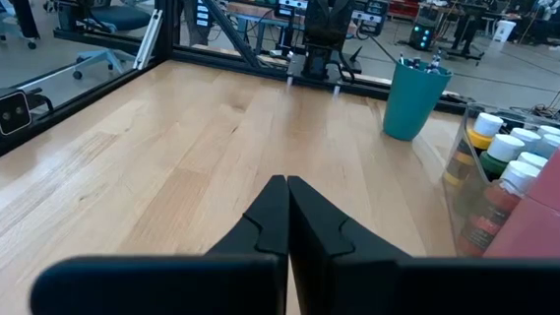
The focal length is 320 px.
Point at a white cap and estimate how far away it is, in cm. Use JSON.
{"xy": [506, 147], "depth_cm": 33.7}
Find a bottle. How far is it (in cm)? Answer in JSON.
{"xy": [503, 195], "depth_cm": 28.5}
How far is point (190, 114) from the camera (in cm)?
51.6
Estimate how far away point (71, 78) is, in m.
2.67
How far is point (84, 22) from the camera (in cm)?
79.1
